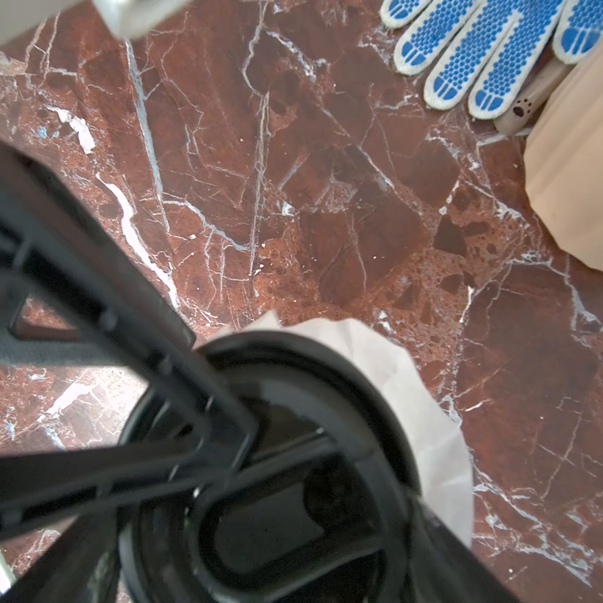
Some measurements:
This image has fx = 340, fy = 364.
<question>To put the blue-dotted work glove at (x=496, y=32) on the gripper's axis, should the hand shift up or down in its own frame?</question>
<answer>up</answer>
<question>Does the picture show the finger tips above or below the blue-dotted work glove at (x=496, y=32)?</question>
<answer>below</answer>
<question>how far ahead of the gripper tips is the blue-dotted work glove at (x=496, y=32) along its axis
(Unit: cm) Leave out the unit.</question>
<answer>25.9</answer>
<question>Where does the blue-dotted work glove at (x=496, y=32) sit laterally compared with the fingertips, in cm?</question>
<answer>right by 18.5</answer>
